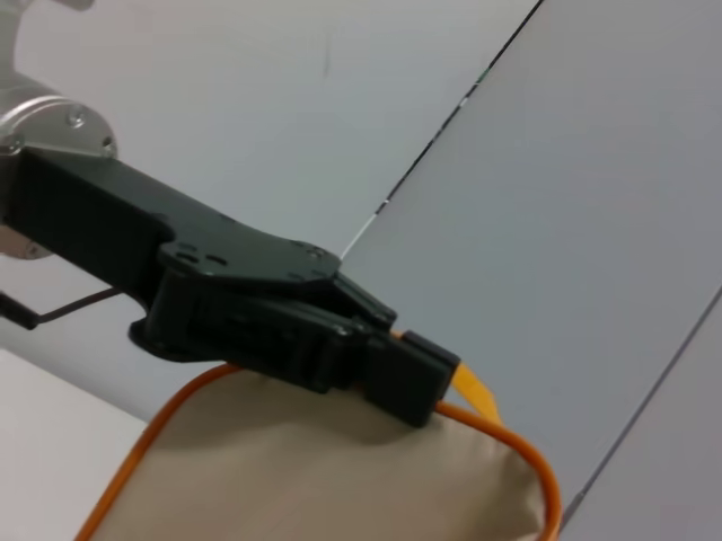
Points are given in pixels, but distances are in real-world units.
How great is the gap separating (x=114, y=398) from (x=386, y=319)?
0.599 m

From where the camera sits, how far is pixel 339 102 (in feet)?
2.453

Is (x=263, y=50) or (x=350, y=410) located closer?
(x=350, y=410)

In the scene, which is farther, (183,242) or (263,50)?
(263,50)

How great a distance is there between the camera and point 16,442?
1.650 ft

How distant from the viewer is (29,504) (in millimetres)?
442

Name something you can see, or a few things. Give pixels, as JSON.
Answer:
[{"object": "bag", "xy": [315, 480]}]

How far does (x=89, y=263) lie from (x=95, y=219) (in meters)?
0.013

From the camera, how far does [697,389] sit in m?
0.496

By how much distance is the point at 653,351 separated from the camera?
526 millimetres

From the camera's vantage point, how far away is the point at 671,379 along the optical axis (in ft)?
1.674

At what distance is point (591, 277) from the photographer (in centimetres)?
58.8

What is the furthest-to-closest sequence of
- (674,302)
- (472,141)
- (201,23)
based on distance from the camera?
(472,141) → (201,23) → (674,302)

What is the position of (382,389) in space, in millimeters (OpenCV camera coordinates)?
(4, 34, 200)

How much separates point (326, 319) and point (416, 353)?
0.028 m

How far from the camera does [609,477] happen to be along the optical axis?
19.68 inches

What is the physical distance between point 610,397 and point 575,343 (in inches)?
2.19

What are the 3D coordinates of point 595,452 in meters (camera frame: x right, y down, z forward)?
(0.169, 0.135, 0.514)
